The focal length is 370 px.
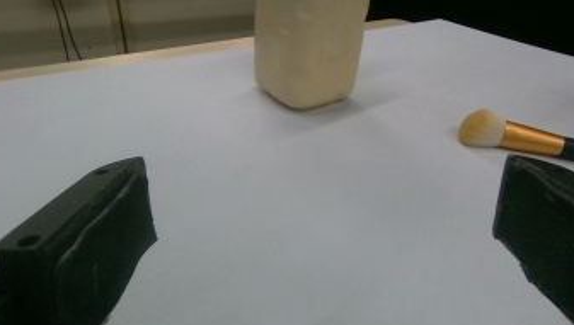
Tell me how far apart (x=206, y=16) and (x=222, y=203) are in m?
1.51

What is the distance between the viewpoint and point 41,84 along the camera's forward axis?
0.35m

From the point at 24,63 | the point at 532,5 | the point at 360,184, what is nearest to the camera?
the point at 360,184

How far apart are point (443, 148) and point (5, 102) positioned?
375 mm

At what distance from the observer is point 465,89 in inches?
16.25

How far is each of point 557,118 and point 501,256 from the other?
240 millimetres

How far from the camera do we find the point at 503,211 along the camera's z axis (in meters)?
0.09

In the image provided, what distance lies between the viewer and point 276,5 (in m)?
0.30

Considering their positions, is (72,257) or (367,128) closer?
(72,257)

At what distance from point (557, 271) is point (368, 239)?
0.14 meters

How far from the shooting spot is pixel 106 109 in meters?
0.32

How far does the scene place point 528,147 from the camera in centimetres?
29.6

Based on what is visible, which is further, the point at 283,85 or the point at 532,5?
the point at 532,5

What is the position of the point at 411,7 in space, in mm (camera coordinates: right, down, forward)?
(361, -450, 1048)

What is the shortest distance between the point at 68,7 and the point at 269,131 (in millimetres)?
1271

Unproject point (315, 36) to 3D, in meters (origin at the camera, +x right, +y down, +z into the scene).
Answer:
(0.023, -0.101, 0.292)

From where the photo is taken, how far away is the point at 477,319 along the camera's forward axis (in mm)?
177

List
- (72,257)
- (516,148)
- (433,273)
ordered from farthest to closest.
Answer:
(516,148), (433,273), (72,257)

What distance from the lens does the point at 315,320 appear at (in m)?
0.17

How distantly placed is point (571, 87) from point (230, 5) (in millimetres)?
1434

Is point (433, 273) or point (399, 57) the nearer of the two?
point (433, 273)

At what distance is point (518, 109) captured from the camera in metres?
0.38

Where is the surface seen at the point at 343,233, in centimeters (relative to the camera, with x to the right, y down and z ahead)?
(3.3, 4.1, 21.7)
